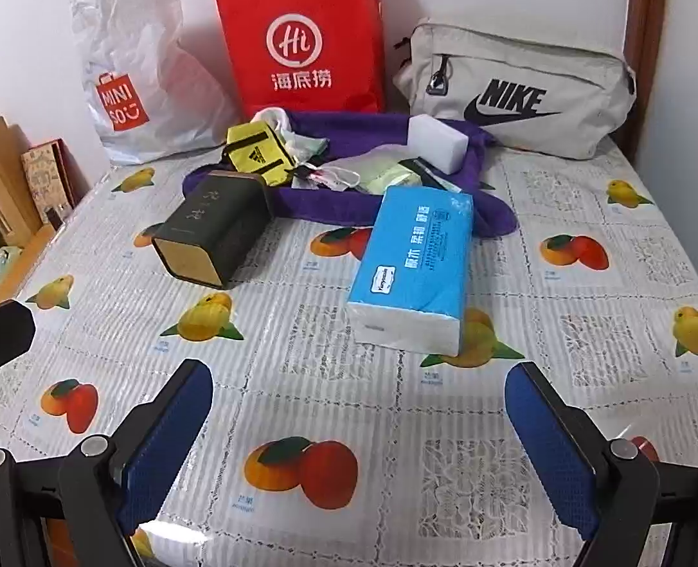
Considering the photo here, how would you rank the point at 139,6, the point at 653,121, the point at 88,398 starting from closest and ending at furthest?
the point at 88,398
the point at 139,6
the point at 653,121

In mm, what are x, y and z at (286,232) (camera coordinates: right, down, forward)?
(-71, -57, 441)

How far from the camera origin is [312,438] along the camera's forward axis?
283 millimetres

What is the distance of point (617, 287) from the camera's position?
1.115ft

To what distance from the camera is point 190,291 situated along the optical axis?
0.397 m

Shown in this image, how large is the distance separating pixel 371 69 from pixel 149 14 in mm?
339

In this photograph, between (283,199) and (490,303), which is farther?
(283,199)

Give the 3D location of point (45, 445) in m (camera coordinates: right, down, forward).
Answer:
(-0.293, 0.162, 0.276)

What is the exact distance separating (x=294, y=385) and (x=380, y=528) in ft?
0.438

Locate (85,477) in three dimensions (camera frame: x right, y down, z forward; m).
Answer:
(-0.054, 0.041, 0.060)

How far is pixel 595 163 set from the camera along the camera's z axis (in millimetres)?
493

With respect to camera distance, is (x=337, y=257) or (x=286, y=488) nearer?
(x=286, y=488)

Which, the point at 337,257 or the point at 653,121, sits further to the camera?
the point at 653,121

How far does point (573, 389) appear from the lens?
27.9 cm

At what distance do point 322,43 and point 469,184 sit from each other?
29.7cm

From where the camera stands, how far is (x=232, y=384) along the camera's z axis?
1.038ft

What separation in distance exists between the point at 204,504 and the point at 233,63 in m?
0.586

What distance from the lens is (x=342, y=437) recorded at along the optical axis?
28.1 cm

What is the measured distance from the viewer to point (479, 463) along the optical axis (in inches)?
9.92

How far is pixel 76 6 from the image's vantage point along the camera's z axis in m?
0.359

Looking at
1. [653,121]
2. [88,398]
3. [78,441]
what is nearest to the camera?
[78,441]

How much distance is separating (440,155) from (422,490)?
0.383m

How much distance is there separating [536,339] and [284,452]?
229 mm
